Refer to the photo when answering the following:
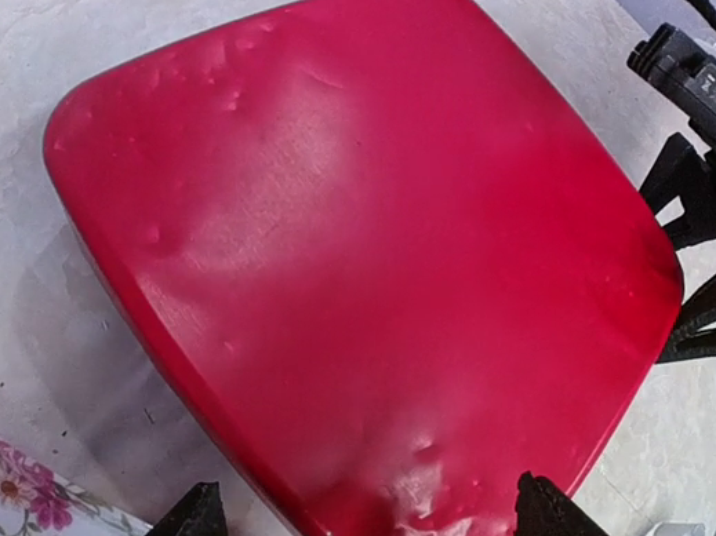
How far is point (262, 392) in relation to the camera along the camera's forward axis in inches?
4.22

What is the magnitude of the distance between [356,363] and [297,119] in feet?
0.229

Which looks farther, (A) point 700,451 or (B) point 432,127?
(A) point 700,451

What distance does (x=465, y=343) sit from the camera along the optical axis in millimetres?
129

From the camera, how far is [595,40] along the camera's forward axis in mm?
352

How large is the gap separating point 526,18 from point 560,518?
1.155ft

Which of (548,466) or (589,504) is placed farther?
(589,504)

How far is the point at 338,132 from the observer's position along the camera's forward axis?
0.452 ft

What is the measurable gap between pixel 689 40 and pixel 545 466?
153mm

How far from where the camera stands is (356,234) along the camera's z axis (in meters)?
0.129

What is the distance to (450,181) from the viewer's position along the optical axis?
0.146 metres

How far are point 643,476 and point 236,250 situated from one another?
240mm

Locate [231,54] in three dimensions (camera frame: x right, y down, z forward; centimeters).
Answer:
(-3.8, -6.4, 13.4)

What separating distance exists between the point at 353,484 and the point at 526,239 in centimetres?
9.2

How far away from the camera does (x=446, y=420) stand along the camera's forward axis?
0.120 metres

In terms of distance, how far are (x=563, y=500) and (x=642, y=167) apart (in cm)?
30.7

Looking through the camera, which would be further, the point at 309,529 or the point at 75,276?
the point at 75,276

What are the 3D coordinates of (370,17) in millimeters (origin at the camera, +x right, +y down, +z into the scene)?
(4, -91, 160)

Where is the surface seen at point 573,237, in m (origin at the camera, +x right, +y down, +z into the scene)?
(0.075, -0.010, 0.158)

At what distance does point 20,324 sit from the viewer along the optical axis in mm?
145

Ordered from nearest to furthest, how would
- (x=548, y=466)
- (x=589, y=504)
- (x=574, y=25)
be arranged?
(x=548, y=466) < (x=589, y=504) < (x=574, y=25)

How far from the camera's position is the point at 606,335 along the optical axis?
0.487 feet

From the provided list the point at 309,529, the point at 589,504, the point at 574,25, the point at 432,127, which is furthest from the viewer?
the point at 574,25
